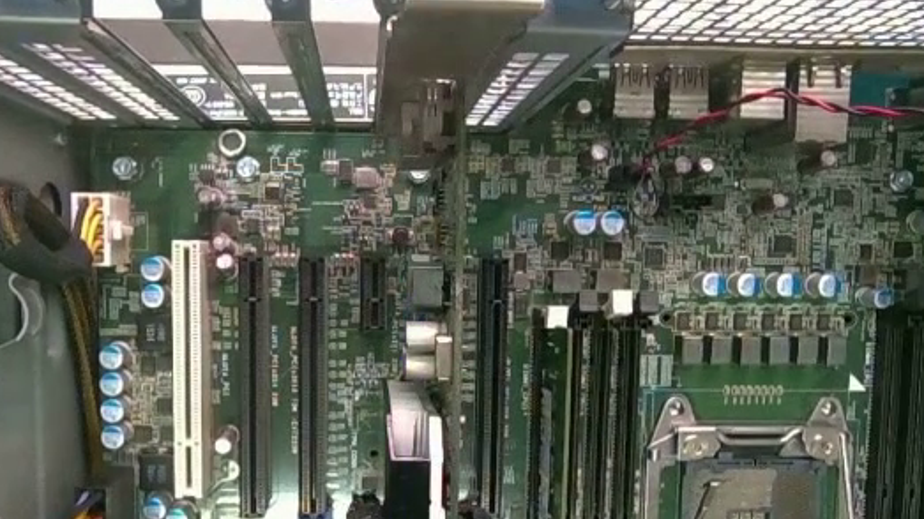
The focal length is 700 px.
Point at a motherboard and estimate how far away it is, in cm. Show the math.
Location: (642, 325)
Endpoints: (101, 313), (872, 385)
Apparent size = √((872 - 101)² + (385 - 313)²) = 774 px
Physical size ≈ 27.4 cm
Distance = focal length · physical size / apparent size = 700 · 27.4 / 774 = 24.8 cm
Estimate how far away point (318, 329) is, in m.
0.236
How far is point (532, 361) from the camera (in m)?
0.244
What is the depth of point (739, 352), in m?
0.241
